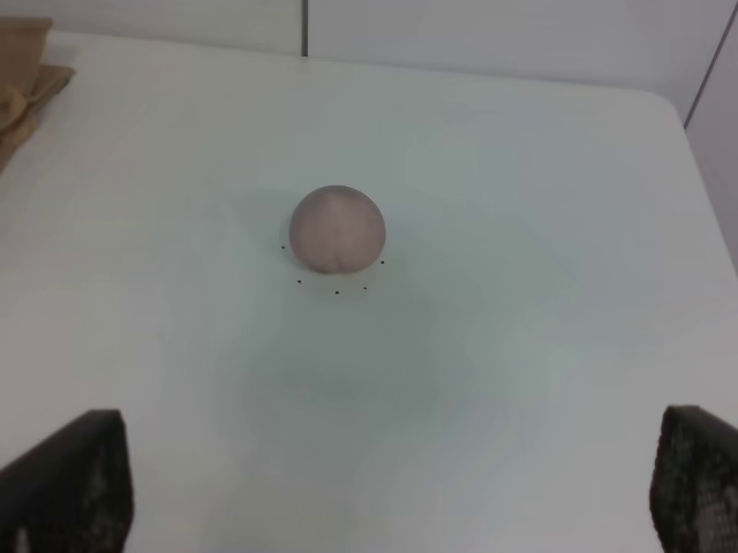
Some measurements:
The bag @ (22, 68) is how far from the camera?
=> Roughly 60.9 cm from the viewpoint.
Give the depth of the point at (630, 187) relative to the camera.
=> Estimated at 59.8 cm.
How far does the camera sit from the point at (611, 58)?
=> Depth: 69.9 cm.
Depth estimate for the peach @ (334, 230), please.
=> 48.0 cm, roughly.
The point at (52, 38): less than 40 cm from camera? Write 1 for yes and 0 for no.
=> 0
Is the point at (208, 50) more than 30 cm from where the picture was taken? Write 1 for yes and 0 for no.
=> 1
